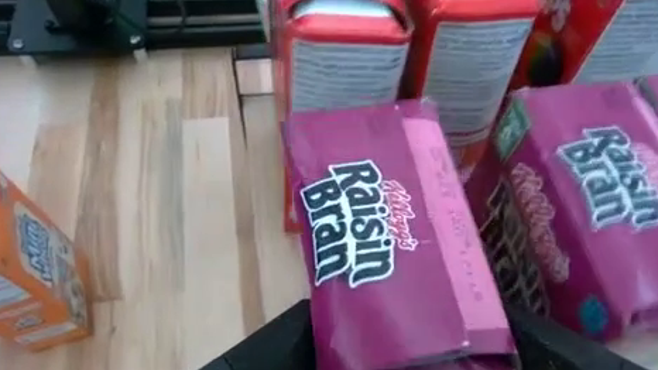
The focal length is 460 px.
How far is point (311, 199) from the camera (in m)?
0.098
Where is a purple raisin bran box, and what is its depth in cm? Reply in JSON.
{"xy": [411, 331], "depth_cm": 8.3}
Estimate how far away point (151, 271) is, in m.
0.371
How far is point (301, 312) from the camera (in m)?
0.095
